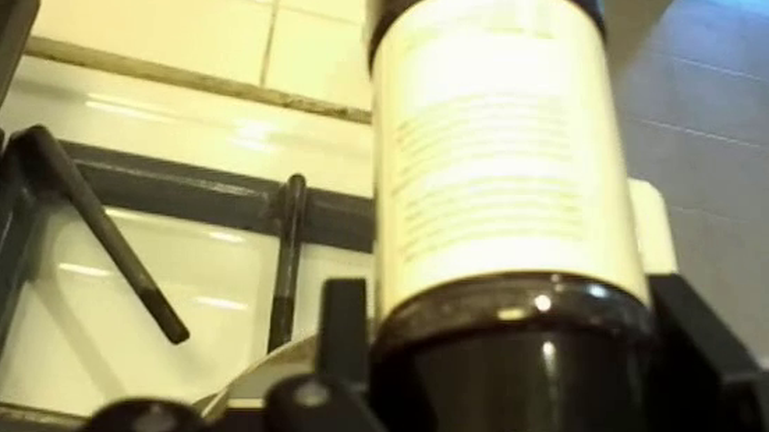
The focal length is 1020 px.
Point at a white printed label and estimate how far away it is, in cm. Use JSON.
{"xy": [503, 190], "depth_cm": 15.3}
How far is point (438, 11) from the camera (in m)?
0.18
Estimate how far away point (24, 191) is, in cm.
38.7
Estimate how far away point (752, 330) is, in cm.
169.4
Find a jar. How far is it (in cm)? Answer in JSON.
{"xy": [516, 322], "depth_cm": 13.8}
